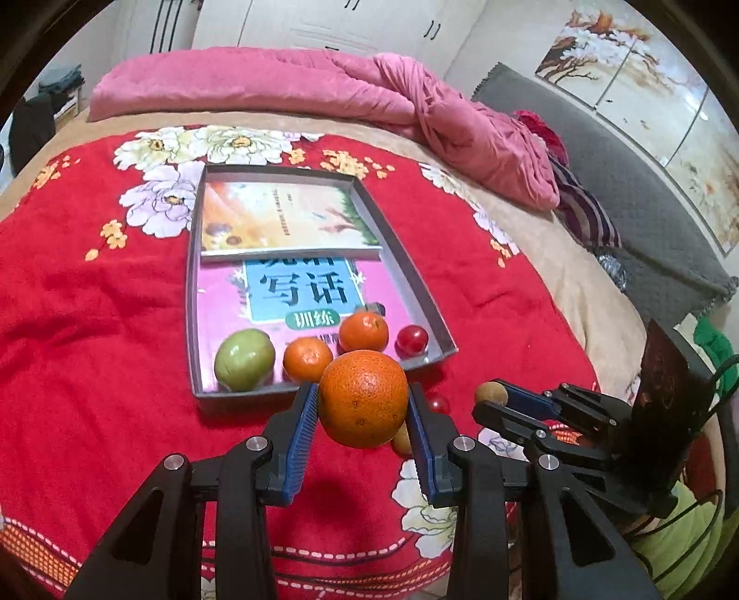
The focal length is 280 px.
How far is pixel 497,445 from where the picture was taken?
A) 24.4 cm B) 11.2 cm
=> A) 24.4 cm
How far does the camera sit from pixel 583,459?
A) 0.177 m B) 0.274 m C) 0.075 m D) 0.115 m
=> D) 0.115 m
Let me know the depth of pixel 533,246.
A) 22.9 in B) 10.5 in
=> A) 22.9 in
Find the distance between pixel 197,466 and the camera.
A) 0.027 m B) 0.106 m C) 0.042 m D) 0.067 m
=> D) 0.067 m
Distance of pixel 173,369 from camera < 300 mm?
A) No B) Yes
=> B) Yes
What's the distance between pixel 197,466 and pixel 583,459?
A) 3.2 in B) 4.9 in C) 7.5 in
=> C) 7.5 in
